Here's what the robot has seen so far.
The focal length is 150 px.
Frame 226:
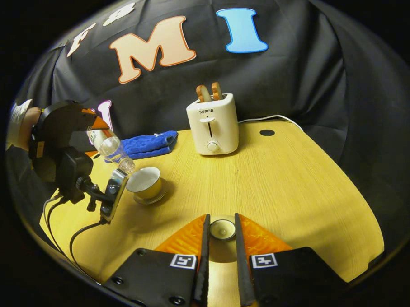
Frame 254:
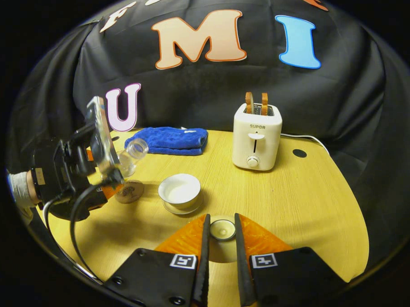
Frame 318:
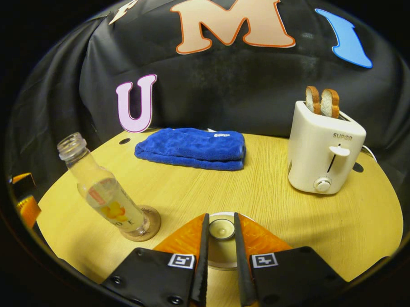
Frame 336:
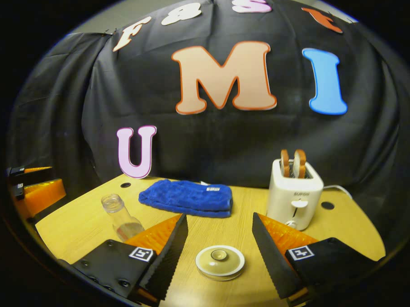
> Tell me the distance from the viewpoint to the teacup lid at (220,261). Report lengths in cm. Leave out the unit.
19.1
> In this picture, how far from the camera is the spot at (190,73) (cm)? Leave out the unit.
47.2
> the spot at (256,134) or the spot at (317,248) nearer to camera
spot at (317,248)
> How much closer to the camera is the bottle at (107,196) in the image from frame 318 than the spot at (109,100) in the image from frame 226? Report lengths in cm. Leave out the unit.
45.8
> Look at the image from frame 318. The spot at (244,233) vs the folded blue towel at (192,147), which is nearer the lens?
spot at (244,233)
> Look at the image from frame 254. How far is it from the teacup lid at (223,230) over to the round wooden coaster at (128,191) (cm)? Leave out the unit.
32.5
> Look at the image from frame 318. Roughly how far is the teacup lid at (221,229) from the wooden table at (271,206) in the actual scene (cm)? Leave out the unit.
15.4
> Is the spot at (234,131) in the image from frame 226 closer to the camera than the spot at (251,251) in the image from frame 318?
no
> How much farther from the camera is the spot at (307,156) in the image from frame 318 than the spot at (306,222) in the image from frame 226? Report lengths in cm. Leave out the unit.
4.0
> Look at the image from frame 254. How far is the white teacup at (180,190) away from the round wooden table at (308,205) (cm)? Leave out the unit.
30.0
